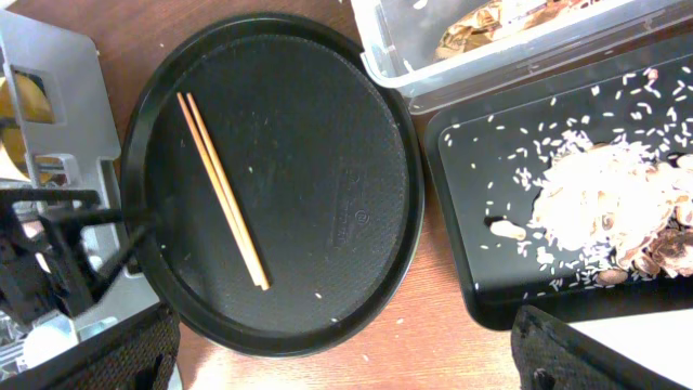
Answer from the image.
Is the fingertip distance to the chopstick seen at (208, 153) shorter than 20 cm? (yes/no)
no

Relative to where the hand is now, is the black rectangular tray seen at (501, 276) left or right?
right

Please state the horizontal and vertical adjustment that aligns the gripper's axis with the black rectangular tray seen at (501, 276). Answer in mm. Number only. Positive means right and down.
142, 128

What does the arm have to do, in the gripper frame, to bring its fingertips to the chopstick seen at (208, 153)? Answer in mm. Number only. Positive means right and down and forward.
-157, 53, 313

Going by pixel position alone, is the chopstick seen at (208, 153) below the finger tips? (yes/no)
no

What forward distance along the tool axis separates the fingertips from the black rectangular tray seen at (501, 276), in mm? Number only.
186

